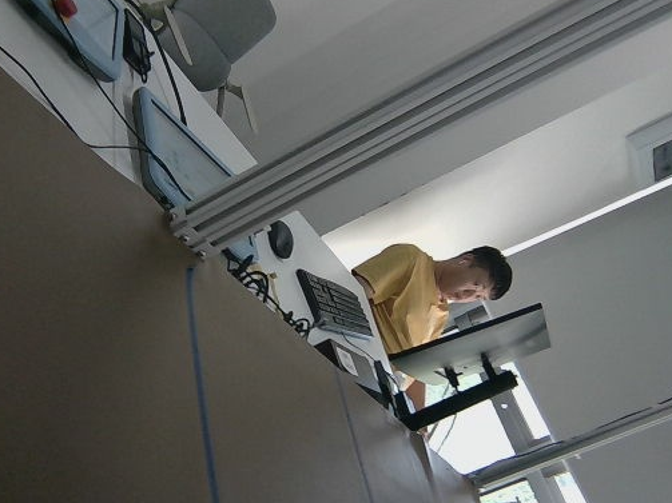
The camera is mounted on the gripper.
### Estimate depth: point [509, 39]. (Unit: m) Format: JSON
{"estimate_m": 0.612}

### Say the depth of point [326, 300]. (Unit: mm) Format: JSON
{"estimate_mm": 1489}

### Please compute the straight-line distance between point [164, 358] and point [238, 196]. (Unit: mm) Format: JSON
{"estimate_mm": 193}

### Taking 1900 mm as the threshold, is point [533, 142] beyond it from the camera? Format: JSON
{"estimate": true}

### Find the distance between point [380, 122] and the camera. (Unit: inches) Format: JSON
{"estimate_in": 24.5}

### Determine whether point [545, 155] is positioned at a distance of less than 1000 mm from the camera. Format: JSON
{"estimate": false}

